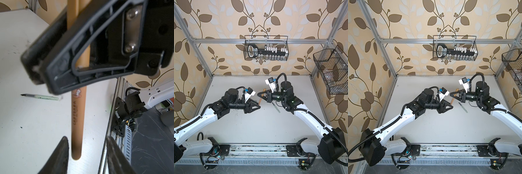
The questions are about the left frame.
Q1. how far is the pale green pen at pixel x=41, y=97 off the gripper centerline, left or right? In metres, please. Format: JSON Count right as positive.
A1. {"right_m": -0.167}

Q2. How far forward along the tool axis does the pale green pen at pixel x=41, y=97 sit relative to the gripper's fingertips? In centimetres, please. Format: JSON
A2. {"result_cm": 24.0}

